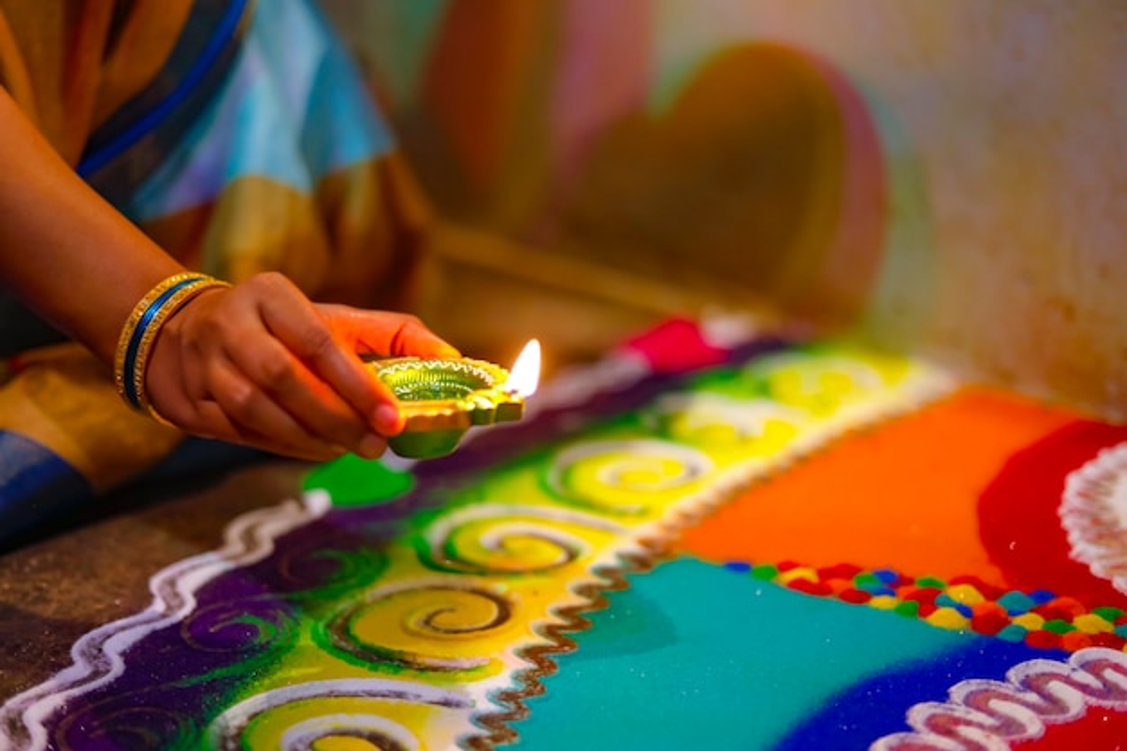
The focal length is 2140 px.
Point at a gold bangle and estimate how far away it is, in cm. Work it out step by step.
Pixel: (148, 334)
Endpoints: (121, 397), (184, 272)
Apparent size = sqrt((184 - 121)^2 + (397 - 272)^2) = 140 px
Physical size: about 6.3 cm
Depth = focal length * physical size / apparent size = 2140 * 6.3 / 140 = 96.3 cm
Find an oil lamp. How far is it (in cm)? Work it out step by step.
Pixel: (454, 397)
Endpoints: (402, 409), (539, 377)
Apparent size = sqrt((539 - 402)^2 + (409 - 377)^2) = 141 px
Physical size: about 6.3 cm
Depth = focal length * physical size / apparent size = 2140 * 6.3 / 141 = 95.6 cm
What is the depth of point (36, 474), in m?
1.134
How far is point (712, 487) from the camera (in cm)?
125.4
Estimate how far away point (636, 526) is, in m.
1.197
